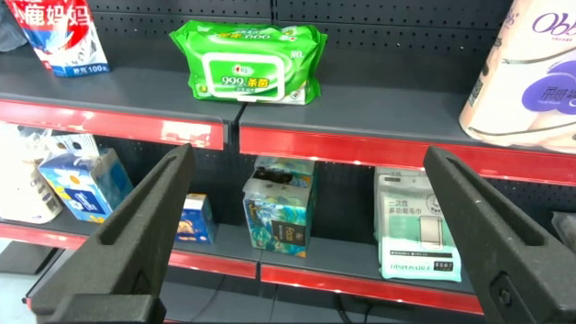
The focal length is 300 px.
<question>Check whether the distance from the camera to the spot at pixel (476,114) is below 30cm. Yes or no?</question>
<answer>no</answer>
<question>Can you tell how far the spot at pixel (337,247) is from the camera?</question>
<answer>Close to 72.4cm.</answer>
<question>At what distance from the camera does the spot at pixel (504,112) appear?</question>
<answer>Somewhere near 36.9cm.</answer>
<question>What's the length of the vector from the spot at pixel (225,298) to the spot at pixel (504,112)?</question>
<answer>approx 88.4cm</answer>
<question>Of the spot at pixel (410,16) and the spot at pixel (225,298), which sits deeper in the scene?</question>
<answer>The spot at pixel (225,298), it's more distant.</answer>
<question>Is the spot at pixel (35,91) more distant from the camera than 94cm? Yes or no?</question>
<answer>no</answer>
